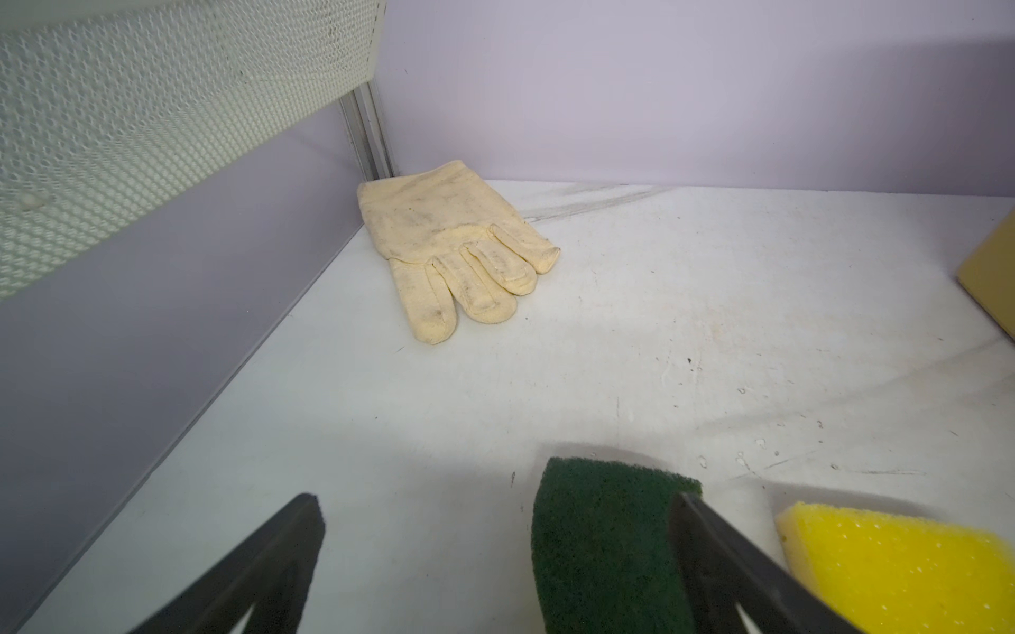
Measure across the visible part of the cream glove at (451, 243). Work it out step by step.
True size ≈ 12.8 cm
Edges: (392, 270), (517, 214)
Size in the image = √((517 − 392)² + (270 − 214)²) = 137 px
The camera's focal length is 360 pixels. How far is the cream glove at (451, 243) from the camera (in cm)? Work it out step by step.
Distance from the camera = focal length × true size ÷ size in the image = 360 × 12.8 ÷ 137 = 33.6 cm
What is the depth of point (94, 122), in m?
0.100
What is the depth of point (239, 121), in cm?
14.8
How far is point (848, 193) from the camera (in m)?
0.334
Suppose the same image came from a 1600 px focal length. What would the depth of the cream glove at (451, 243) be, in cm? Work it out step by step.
Distance from the camera = focal length × true size ÷ size in the image = 1600 × 12.8 ÷ 137 = 149.5 cm
